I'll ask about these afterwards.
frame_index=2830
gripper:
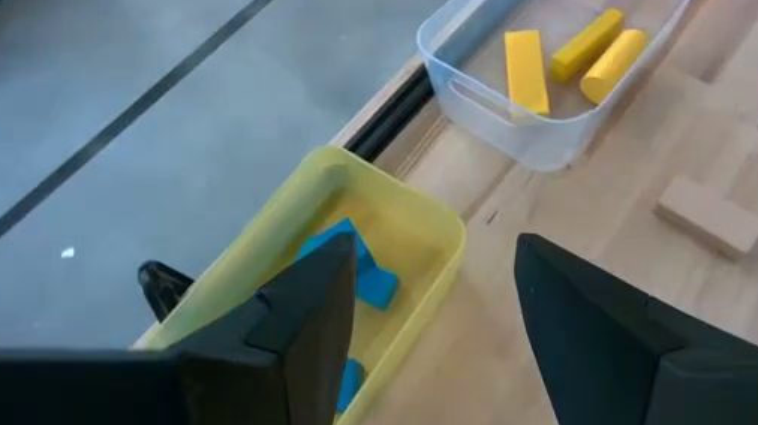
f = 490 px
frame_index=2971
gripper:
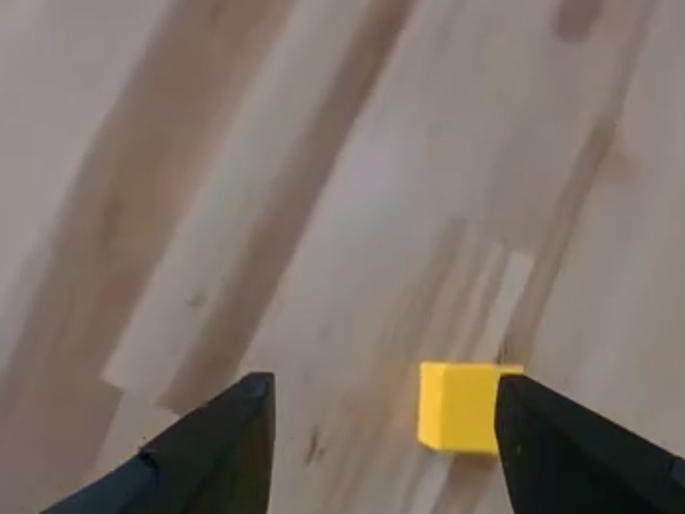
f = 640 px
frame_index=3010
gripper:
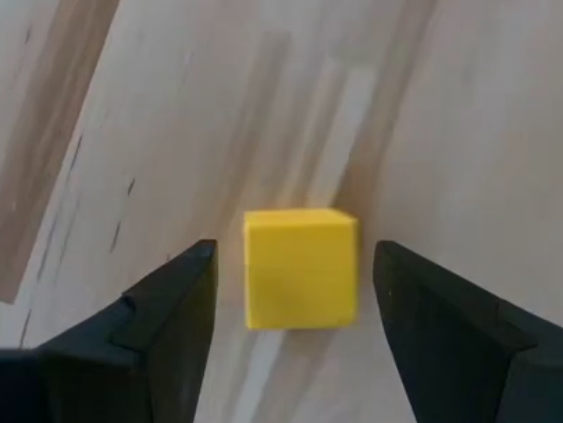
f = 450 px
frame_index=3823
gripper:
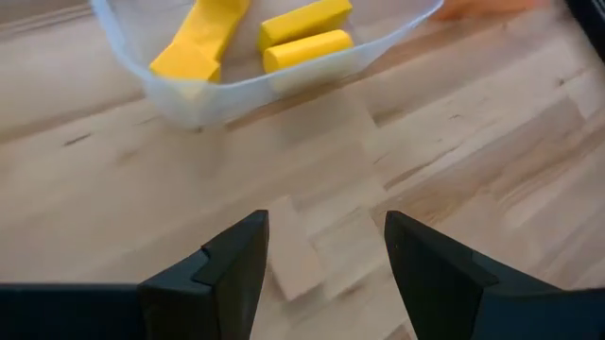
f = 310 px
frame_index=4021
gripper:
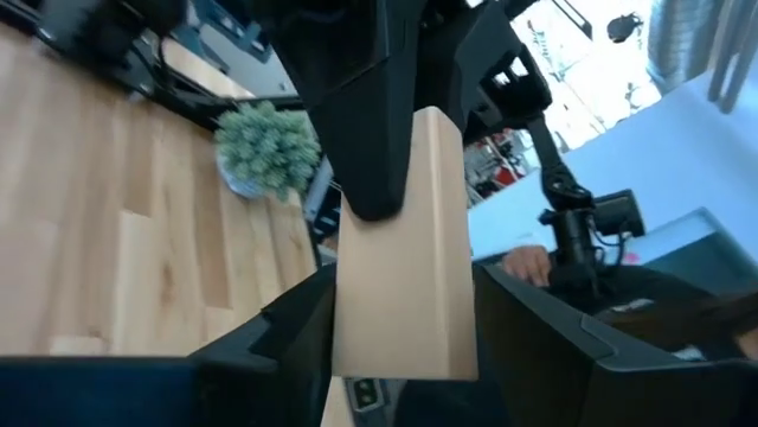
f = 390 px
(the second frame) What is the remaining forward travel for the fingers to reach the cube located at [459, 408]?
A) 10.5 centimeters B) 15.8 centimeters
A
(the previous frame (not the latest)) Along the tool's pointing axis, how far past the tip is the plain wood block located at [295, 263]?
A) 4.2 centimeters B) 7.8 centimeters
B
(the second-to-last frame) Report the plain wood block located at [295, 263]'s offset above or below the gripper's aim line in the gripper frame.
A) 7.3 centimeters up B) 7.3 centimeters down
B
